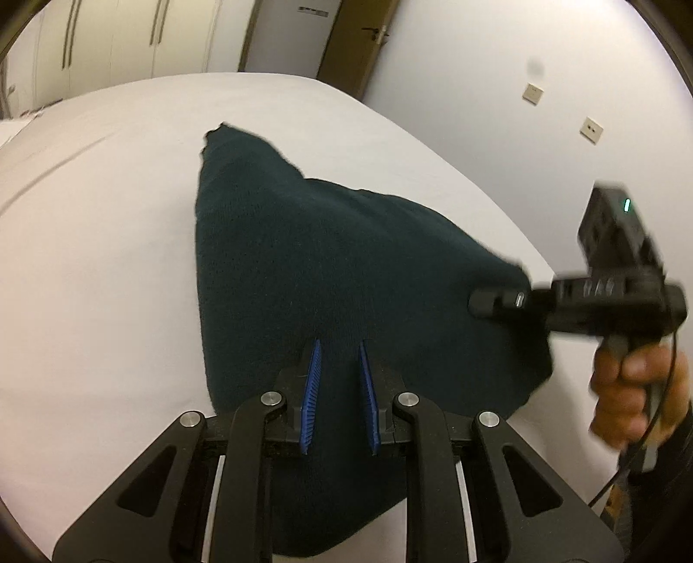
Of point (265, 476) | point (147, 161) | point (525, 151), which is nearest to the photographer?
point (265, 476)

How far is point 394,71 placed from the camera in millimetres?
1655

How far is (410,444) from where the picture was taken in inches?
2.46

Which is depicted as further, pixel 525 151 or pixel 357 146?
pixel 525 151

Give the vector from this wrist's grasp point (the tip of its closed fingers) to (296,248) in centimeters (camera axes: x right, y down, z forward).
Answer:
(-2.1, -5.0, 0.4)

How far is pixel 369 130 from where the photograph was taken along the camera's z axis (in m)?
0.580

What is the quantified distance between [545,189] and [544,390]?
1239 mm

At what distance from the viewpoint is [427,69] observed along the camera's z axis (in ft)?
4.563

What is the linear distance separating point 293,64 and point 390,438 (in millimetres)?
3632

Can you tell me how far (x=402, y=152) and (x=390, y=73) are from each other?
186.1 centimetres

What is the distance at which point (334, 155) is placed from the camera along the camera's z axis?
16.44 inches

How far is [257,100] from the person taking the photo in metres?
0.583

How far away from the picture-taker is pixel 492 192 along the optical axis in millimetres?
1268

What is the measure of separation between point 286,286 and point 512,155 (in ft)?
4.926

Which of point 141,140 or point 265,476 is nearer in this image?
point 265,476

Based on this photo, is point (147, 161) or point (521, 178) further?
point (521, 178)

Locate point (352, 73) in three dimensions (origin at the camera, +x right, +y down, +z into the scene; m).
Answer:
(0.122, -1.925, 1.963)

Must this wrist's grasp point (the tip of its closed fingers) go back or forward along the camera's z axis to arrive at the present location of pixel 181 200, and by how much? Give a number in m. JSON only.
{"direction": "forward", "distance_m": 0.124}

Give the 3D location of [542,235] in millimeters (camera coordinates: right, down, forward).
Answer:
(1016, -220, 1051)

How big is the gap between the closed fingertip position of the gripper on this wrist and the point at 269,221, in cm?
7.5

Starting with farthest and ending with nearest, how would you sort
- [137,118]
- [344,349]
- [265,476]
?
[137,118] > [344,349] > [265,476]

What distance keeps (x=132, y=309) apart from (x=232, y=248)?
0.122 meters

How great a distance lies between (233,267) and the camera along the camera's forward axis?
0.125 m

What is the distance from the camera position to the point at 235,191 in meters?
0.142

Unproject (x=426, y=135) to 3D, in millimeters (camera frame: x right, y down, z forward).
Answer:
(597, -986, 1583)

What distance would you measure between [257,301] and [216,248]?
38 millimetres

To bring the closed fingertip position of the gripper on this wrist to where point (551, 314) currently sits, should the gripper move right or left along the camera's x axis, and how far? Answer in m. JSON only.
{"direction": "right", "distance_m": 0.153}
